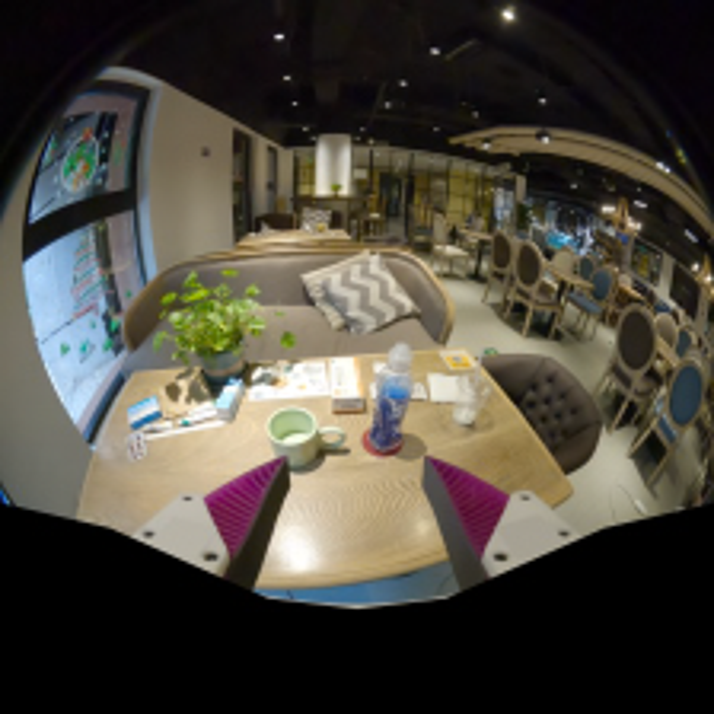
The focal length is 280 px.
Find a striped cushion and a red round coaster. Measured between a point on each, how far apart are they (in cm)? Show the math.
Striped cushion: at (368, 294), depth ≈ 146.0 cm
Red round coaster: at (364, 438), depth ≈ 60.0 cm
Gap in the image plane ≈ 50.7 cm
Depth gap = 146.0 - 60.0 = 86.0 cm
Distance = sqrt(gap in the image plane^2 + depth gap^2) = sqrt(50.7^2 + 86.0^2) = 99.8 cm
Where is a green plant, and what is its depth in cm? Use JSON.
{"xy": [208, 323], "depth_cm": 60.8}
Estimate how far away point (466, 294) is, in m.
3.501
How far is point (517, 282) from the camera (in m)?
2.500
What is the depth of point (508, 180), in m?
5.110
